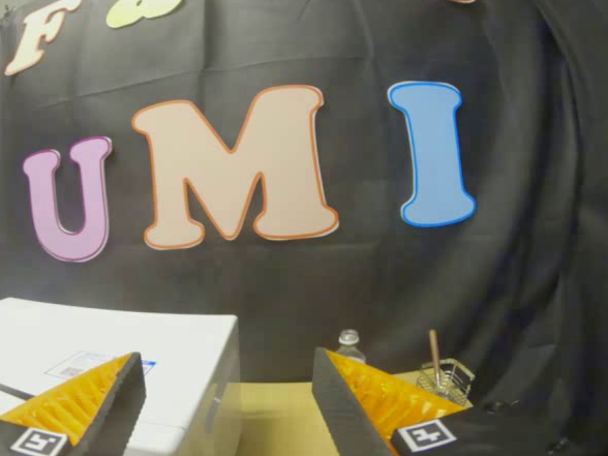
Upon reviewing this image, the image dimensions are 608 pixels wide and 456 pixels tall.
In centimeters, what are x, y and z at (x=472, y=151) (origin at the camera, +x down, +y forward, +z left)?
(-15.4, 54.9, -32.5)

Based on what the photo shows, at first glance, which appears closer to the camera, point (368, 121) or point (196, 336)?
point (196, 336)

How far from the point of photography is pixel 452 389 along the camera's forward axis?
0.43 metres

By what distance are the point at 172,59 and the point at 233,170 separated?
30.9 centimetres

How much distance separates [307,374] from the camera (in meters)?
0.61

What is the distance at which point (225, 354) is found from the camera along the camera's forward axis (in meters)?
0.32

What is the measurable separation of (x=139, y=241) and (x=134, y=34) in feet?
1.78

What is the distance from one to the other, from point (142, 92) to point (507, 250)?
2.678 ft

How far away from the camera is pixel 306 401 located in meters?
0.54

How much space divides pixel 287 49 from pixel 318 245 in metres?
0.42

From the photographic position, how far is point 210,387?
24.0 centimetres

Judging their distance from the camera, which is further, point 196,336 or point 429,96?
point 429,96

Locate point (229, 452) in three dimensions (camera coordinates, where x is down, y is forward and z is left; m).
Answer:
(0.320, 0.316, 0.071)

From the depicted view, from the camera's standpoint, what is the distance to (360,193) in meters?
0.56

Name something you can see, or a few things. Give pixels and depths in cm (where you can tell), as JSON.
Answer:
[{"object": "bottle", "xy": [350, 345], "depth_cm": 47.0}, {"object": "small wire basket", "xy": [449, 377]}]

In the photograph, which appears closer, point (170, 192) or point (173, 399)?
point (173, 399)

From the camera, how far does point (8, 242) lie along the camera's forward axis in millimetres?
589

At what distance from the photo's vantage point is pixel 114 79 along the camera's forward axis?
559 mm
